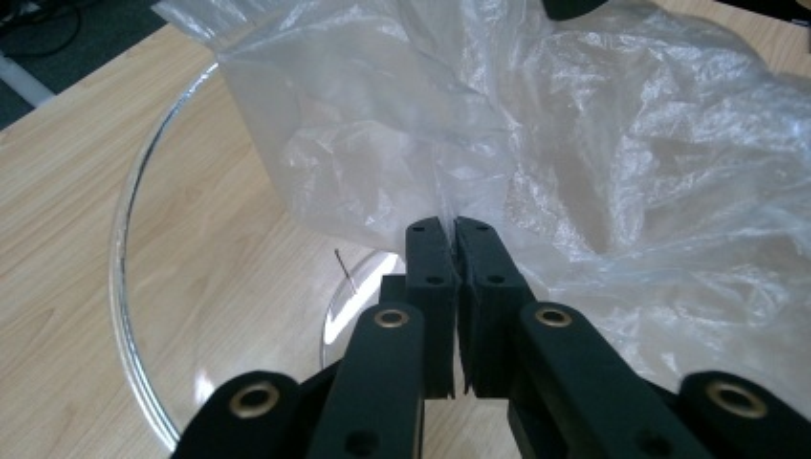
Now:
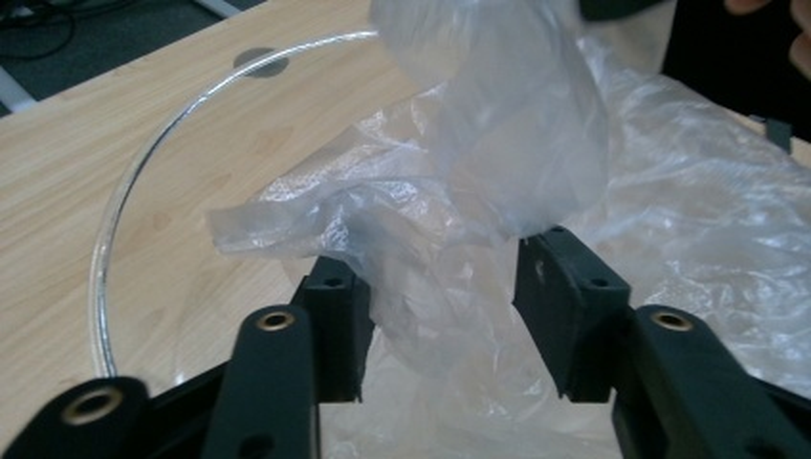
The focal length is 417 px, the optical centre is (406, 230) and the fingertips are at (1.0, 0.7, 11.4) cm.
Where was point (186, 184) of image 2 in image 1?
[210, 157]
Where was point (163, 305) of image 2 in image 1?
[205, 274]
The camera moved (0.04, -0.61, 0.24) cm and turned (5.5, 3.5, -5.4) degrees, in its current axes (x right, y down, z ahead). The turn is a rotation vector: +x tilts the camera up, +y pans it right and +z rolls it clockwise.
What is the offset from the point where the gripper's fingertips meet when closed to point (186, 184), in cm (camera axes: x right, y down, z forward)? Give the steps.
Match in image 1: (210, 157)
Lens distortion: small
Without the rotation = (210, 157) rotated by (-5.5, -3.5, 5.4) degrees = (187, 177)
Disparity in y = 177 - 184 = -7 px, too small to triangulate
Estimated depth ≈ 30.3 cm
Right of the camera = (x - centre x) * depth / focal length = (186 - 406) * 30.3 / 417 = -16.0 cm
Down from the camera = (y - centre y) * depth / focal length = (184 - 230) * 30.3 / 417 = -3.3 cm
Offset = (right, down, depth) - fingertips = (-16.0, -3.3, 30.3) - (1.0, 0.7, 11.4) = (-17.0, -4.0, 18.9) cm
Would the fingertips close on that exact spot? no
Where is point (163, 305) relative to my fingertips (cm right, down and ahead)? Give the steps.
Match in image 1: (205, 274)
Lens distortion: small
Without the rotation = (205, 274) rotated by (-5.5, -3.5, 5.4) degrees = (164, 296)
Disparity in y = 296 - 305 = -9 px, too small to triangulate
Estimated depth ≈ 24.9 cm
Right of the camera = (x - centre x) * depth / focal length = (163 - 406) * 24.9 / 417 = -14.5 cm
Down from the camera = (y - centre y) * depth / focal length = (305 - 230) * 24.9 / 417 = 4.5 cm
Offset = (right, down, depth) - fingertips = (-14.5, 4.5, 24.9) - (1.0, 0.7, 11.4) = (-15.5, 3.8, 13.5) cm
Would the fingertips close on that exact spot? no
